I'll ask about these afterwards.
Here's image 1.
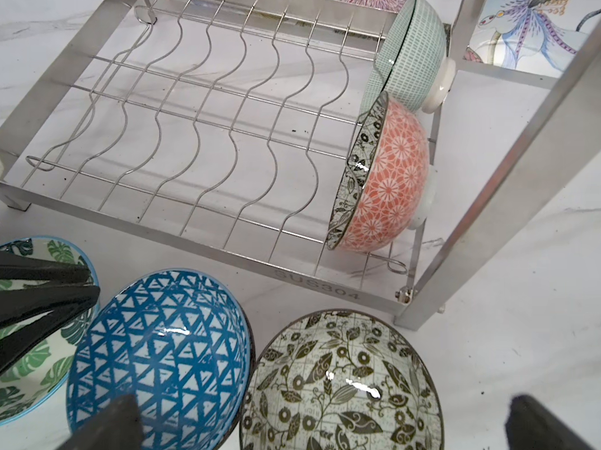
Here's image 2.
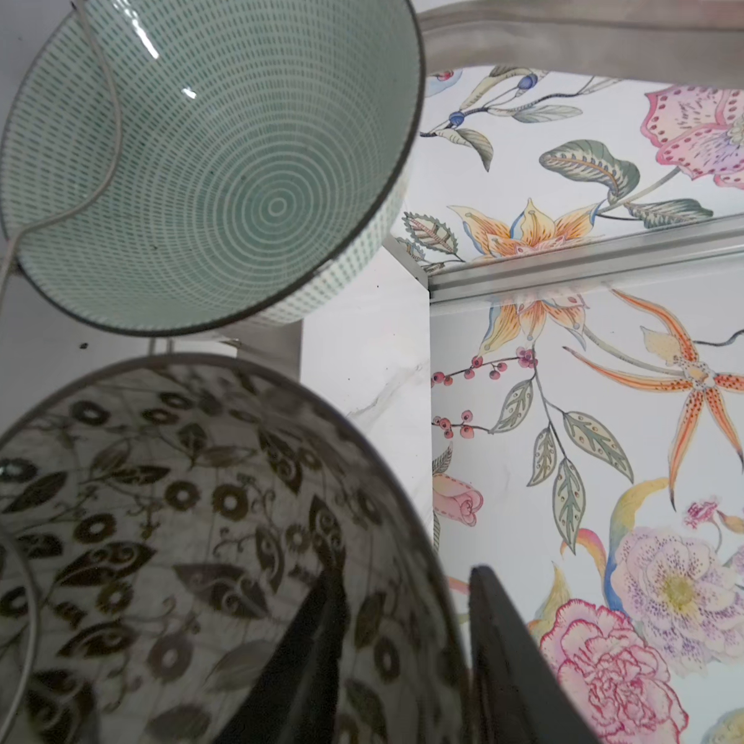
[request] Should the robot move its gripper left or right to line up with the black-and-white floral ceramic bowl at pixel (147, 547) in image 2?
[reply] left
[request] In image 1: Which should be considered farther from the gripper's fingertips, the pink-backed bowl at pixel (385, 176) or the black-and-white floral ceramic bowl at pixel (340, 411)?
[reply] black-and-white floral ceramic bowl
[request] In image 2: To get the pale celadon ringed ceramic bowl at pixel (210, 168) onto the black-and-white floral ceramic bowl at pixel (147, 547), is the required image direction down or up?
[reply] down
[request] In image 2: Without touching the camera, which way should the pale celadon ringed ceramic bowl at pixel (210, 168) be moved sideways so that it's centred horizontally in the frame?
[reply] right
